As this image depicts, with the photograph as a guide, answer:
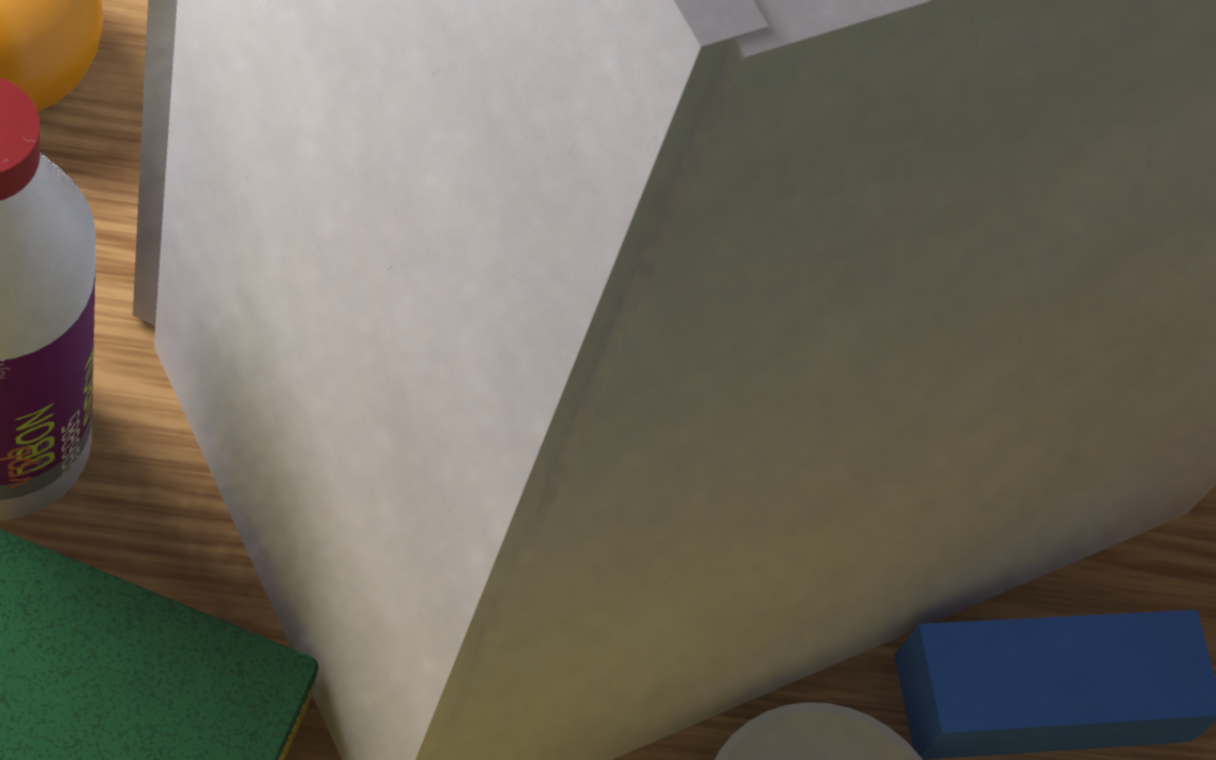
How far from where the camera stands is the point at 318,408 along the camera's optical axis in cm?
58.2

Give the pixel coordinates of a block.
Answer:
[1055,683]

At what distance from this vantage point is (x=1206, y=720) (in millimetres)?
725

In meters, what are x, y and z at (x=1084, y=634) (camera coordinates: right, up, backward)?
(0.151, -0.080, -0.725)

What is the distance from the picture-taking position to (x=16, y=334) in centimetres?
60.1

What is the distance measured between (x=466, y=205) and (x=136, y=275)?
0.979ft

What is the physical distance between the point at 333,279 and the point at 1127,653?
0.317 meters

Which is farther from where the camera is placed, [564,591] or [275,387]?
[275,387]

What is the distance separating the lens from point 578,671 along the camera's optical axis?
1.940 feet

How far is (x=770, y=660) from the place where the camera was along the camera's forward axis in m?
0.684

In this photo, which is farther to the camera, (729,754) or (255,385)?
(729,754)

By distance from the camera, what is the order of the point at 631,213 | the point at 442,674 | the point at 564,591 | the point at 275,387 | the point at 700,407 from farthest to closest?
1. the point at 275,387
2. the point at 442,674
3. the point at 564,591
4. the point at 700,407
5. the point at 631,213

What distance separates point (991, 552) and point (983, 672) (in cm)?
4.2

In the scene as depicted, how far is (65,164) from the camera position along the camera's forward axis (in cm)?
76.0

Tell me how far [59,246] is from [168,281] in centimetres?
9.3

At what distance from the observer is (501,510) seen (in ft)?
1.573

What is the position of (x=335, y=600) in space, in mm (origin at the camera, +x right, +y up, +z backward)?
(-75, -61, -629)

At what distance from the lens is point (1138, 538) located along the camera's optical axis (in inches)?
30.58
